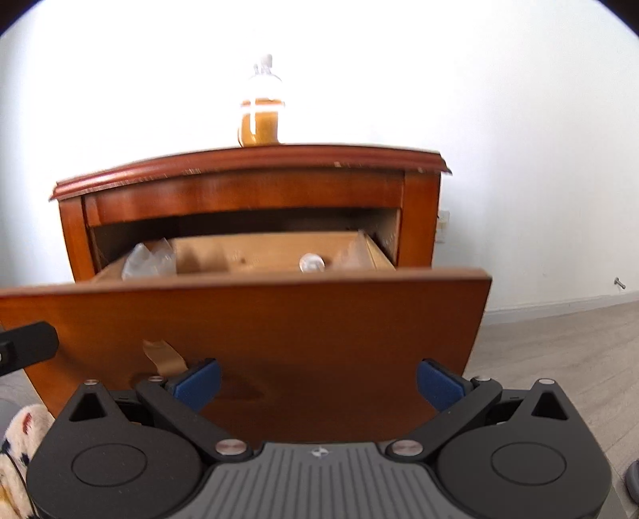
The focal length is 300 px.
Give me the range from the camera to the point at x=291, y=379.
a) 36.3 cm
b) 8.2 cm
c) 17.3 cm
c
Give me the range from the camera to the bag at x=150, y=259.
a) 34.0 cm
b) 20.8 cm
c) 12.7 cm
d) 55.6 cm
a
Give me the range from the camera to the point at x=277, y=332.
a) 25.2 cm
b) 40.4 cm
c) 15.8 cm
c
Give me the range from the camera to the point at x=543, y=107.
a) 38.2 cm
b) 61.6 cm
b
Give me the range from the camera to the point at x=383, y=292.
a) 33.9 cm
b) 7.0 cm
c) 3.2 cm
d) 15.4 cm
d
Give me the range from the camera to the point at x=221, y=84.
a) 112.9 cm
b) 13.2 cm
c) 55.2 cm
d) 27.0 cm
c
